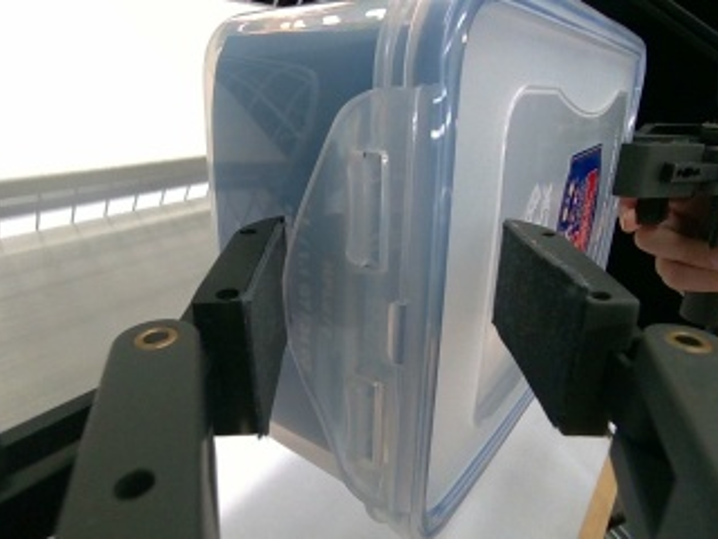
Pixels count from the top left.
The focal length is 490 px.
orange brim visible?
no

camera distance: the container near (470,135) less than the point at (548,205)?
yes

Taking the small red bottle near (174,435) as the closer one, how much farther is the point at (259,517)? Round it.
not visible

